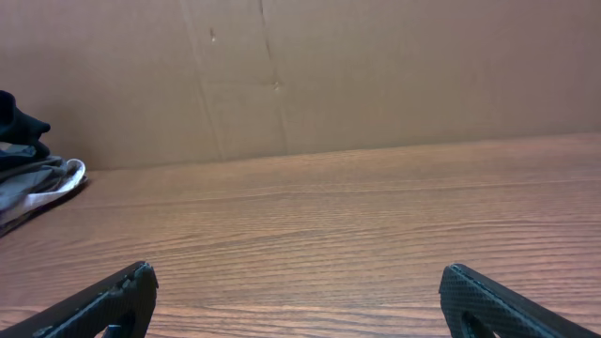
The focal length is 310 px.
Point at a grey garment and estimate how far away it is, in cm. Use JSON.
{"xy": [36, 177], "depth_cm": 54.4}
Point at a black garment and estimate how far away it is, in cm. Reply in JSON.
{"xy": [22, 128], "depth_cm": 52.7}
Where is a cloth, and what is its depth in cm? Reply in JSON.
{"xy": [38, 198], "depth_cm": 54.1}
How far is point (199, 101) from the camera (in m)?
0.62
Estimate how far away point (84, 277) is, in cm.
38.6
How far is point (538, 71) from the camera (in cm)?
55.4
